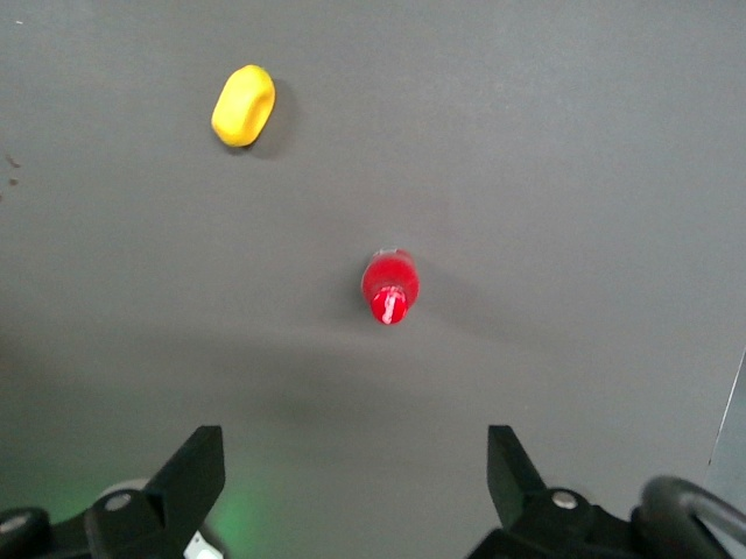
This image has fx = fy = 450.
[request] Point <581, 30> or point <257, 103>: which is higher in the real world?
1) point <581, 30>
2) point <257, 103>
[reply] 2
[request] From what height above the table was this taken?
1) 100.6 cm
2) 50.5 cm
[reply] 2
